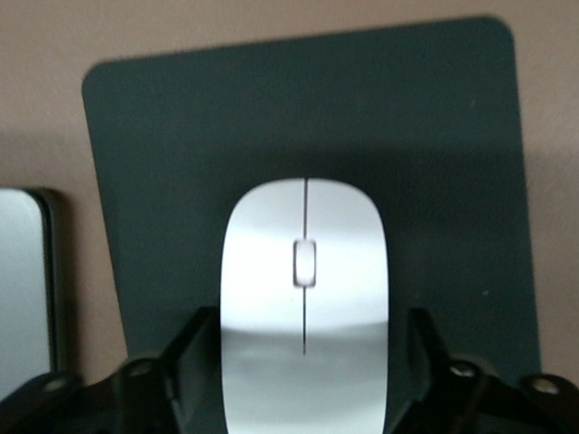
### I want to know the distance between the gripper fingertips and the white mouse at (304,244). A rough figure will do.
The gap is 4 centimetres.

